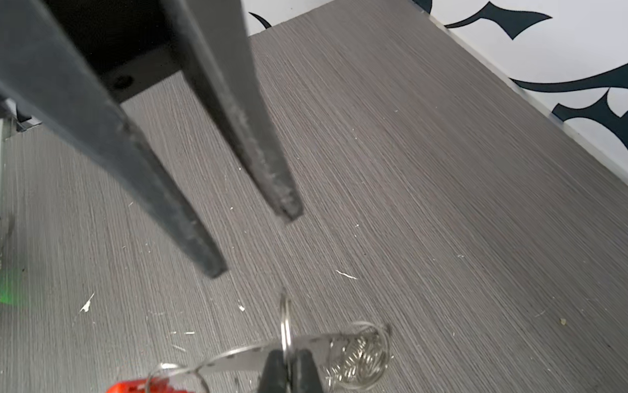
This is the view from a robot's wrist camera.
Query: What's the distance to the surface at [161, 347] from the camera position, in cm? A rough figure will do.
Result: 35 centimetres
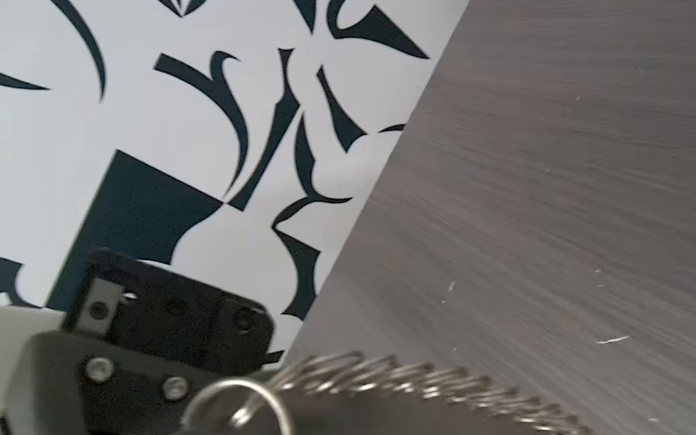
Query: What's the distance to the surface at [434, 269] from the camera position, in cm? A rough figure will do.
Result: 51 centimetres
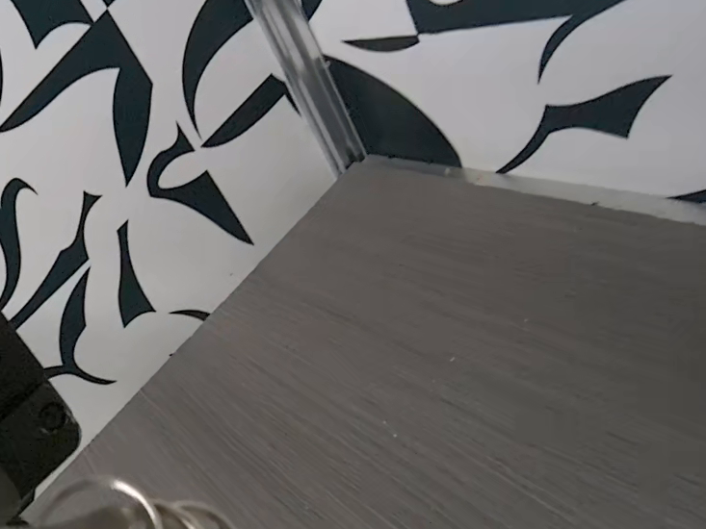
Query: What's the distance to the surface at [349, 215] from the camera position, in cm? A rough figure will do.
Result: 74 centimetres
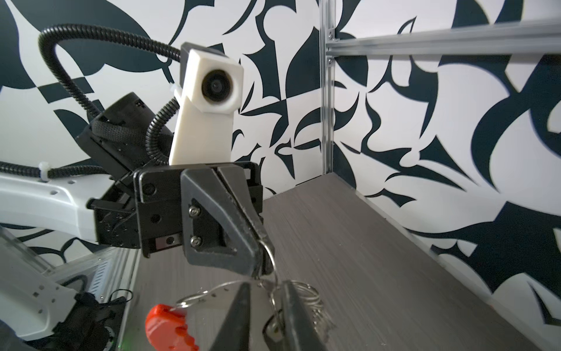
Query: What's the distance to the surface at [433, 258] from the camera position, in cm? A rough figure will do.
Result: 45 centimetres
